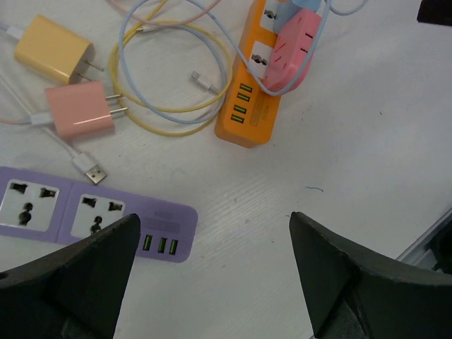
Between the claim that the yellow adapter at (49, 49) is further left than the orange socket strip at (248, 112) and the claim that the orange socket strip at (248, 112) is further left than the yellow adapter at (49, 49), which is mistaken, the first claim or the second claim? -> the second claim
Knock the orange socket strip at (248, 112) into the purple power strip at (168, 222): which way does the purple power strip at (168, 222) go on camera, left or right? -> left
If one arm comes in from the left edge of the photo and another from the right, which arm is farther from the yellow adapter at (49, 49), right or left? -> right
Reading the picture downward from its upper edge, which comes last, the orange socket strip at (248, 112) or the pink plug at (295, 38)? -> the orange socket strip
Starting above the purple power strip at (168, 222), does the gripper need to move left in the image to reach the pink plug at (295, 38)? -> no
